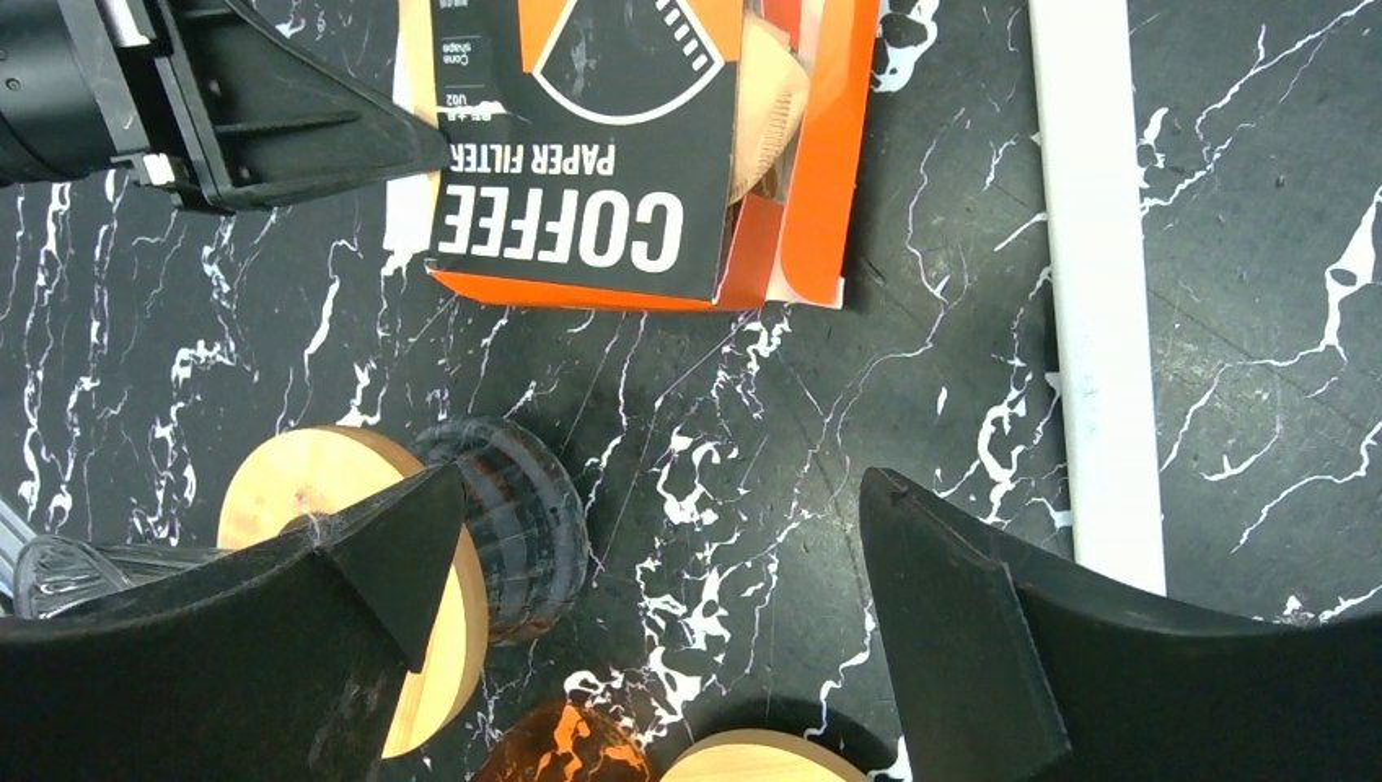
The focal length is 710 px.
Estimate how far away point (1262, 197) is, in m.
0.216
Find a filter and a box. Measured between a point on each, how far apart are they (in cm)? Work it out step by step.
Filter: pixel (631, 57), depth ≈ 23.4 cm
Box: pixel (577, 90), depth ≈ 24.5 cm
Offset across the image ≈ 2.1 cm
Depth offset = 24.5 − 23.4 = 1.1 cm
Distance = √(offset across the image² + depth offset²) = √(2.1² + 1.1²) = 2.4 cm
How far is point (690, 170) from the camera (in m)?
0.232
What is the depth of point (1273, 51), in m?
0.211
